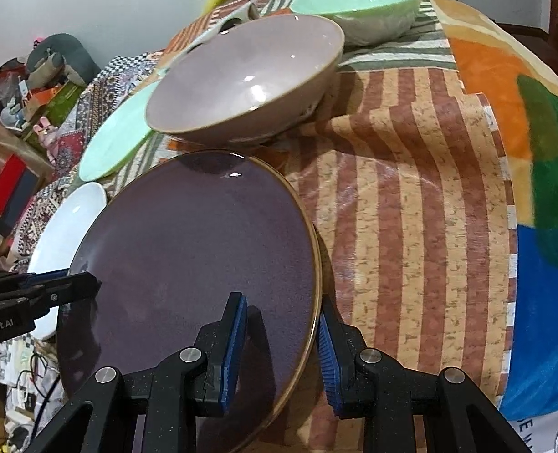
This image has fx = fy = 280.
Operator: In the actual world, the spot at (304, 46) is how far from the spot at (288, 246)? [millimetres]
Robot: approx. 162 millimetres
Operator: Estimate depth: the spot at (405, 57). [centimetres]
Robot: approx. 18.6 centimetres
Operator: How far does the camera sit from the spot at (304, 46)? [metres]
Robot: approx. 0.188 metres
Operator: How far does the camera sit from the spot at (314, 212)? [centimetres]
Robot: approx. 15.8 centimetres
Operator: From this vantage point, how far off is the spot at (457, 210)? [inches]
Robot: approx. 4.8 inches
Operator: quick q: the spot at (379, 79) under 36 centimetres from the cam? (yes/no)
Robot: yes
